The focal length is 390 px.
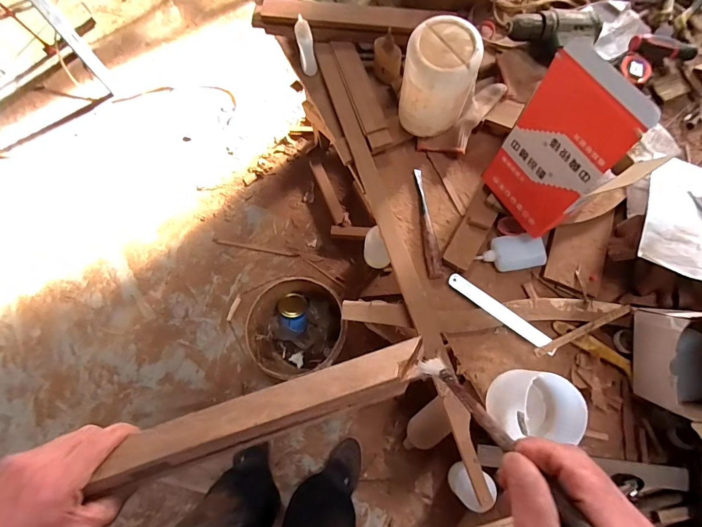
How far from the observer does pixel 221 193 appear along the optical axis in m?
1.366

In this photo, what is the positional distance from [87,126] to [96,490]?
5.037 feet

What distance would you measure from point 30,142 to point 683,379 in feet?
6.451

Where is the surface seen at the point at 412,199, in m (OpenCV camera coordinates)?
(0.096, -0.099, 0.598)

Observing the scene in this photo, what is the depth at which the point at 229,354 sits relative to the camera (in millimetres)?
1246

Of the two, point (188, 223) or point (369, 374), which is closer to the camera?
point (369, 374)

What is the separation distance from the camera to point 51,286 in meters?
1.285

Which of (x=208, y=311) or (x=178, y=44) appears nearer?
(x=208, y=311)

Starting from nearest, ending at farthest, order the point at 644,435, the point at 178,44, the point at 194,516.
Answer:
1. the point at 644,435
2. the point at 194,516
3. the point at 178,44

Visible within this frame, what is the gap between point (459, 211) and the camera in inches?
23.31

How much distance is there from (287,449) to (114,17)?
5.913 ft

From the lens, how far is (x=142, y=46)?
1.522 m

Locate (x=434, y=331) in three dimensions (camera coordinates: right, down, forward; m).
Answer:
(0.112, 0.091, 0.516)

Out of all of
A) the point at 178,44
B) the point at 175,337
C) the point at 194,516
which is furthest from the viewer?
the point at 178,44

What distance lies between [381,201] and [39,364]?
1284mm

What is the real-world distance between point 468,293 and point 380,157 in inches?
9.87

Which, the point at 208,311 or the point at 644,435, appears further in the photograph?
the point at 208,311

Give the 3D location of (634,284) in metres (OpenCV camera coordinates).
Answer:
(0.408, 0.030, 0.545)

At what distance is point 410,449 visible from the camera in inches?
46.01

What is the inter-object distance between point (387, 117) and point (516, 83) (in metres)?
0.213

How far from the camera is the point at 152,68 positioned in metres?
1.510

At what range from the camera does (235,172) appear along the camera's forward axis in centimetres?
138.5

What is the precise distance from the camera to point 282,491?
3.716ft
